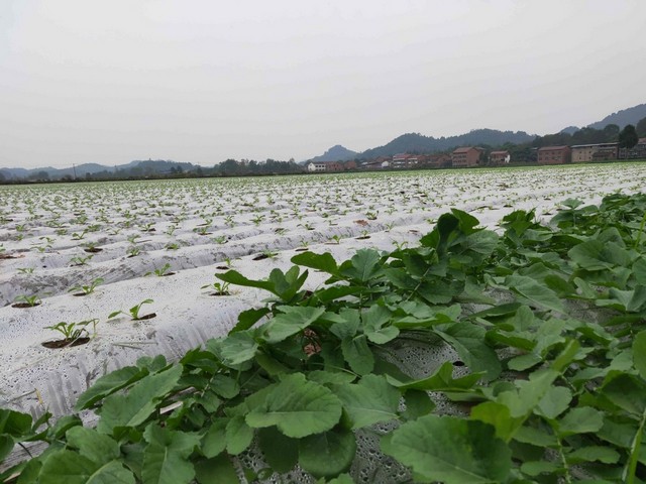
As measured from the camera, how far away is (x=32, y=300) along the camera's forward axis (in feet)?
7.23

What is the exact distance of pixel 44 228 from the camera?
20.1 feet

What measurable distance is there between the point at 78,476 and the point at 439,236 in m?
1.13

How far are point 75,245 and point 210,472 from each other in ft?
15.9

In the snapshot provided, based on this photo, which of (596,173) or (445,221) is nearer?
(445,221)

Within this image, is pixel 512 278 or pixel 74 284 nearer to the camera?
pixel 512 278

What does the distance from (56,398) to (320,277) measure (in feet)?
5.01

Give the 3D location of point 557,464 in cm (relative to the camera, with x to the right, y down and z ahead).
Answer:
(38, 36, 62)

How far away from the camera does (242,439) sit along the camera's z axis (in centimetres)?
69

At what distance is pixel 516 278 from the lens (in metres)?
1.21

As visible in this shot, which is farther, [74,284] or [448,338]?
[74,284]

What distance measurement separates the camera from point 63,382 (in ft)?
4.61

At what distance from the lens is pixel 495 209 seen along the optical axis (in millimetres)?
6086

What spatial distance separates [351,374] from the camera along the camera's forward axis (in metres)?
0.86

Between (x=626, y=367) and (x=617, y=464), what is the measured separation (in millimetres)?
194

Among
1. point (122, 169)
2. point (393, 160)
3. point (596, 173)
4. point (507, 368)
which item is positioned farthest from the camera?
point (393, 160)

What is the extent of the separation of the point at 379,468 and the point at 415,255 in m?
0.73

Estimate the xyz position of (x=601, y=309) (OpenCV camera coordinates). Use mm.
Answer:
(918, 222, 1269)

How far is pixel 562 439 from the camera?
2.17 feet

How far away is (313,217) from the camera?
6379 mm

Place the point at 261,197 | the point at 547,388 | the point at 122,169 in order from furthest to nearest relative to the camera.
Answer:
the point at 122,169
the point at 261,197
the point at 547,388

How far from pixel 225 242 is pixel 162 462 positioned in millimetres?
3772

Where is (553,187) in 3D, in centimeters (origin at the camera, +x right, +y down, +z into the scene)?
(609, -145, 1016)
